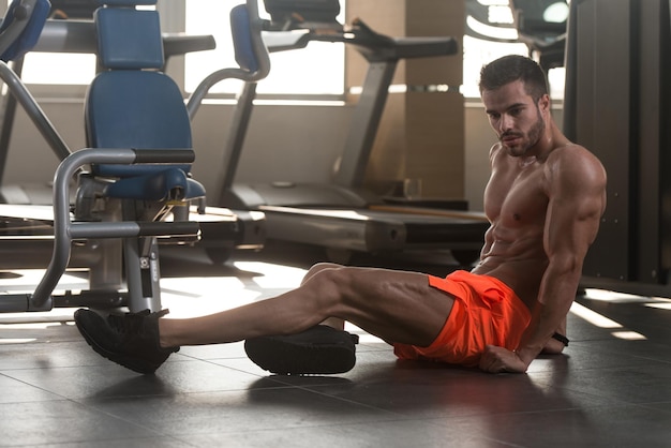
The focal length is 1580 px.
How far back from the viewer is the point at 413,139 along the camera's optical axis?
463 inches

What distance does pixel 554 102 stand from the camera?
13261mm

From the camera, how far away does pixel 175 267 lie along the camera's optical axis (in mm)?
9220

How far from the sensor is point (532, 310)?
427cm

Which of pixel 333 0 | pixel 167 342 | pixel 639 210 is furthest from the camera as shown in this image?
pixel 333 0

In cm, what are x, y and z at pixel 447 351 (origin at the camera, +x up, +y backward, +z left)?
(-33, -416, -29)

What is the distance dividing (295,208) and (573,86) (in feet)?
11.8

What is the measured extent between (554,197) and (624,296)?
339 cm

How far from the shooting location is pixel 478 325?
4.12 m

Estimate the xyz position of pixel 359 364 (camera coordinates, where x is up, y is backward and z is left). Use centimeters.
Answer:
(-39, -438, -7)

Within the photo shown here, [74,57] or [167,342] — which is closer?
[167,342]

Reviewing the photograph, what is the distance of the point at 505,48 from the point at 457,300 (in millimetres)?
9151

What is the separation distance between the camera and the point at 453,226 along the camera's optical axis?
9.00 meters

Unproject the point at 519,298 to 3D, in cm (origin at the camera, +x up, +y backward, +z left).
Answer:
(-20, -424, -49)

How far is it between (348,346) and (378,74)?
716 centimetres

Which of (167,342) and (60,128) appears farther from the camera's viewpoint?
(60,128)

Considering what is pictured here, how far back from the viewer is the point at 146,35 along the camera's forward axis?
5.78m

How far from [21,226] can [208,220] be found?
9.15 feet

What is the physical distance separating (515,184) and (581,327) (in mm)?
1547

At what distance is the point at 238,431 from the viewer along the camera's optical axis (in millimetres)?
3140

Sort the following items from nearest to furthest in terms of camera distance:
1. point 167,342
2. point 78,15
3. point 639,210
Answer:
point 167,342 < point 639,210 < point 78,15

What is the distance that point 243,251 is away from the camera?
1076 centimetres

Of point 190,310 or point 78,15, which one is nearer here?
point 190,310
